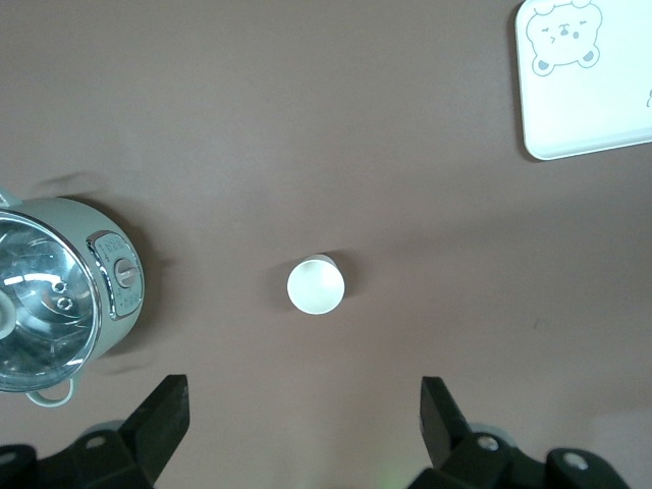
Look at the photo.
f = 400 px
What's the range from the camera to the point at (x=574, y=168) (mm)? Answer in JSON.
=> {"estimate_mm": 579}
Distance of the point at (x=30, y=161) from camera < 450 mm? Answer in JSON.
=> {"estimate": false}
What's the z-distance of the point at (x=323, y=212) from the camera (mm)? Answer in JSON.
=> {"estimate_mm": 596}
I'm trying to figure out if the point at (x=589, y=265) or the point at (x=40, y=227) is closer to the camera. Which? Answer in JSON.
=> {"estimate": "point at (x=40, y=227)"}
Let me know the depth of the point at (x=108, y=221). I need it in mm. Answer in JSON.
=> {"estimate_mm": 571}
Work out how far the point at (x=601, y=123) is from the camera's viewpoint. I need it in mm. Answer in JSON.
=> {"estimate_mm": 563}
